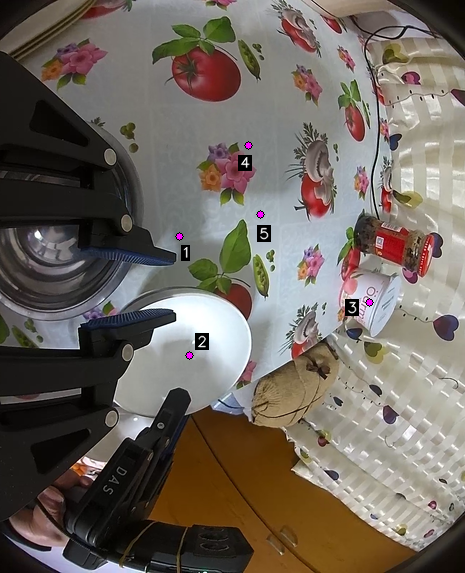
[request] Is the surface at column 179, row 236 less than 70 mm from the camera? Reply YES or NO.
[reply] NO
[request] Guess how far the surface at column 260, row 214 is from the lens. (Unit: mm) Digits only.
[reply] 211
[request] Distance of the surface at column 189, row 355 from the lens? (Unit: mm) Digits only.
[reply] 182
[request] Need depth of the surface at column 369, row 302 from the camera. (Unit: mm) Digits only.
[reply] 296
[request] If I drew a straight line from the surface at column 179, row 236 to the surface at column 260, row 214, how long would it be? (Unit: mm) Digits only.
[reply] 86
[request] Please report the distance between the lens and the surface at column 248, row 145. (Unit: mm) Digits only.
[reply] 175
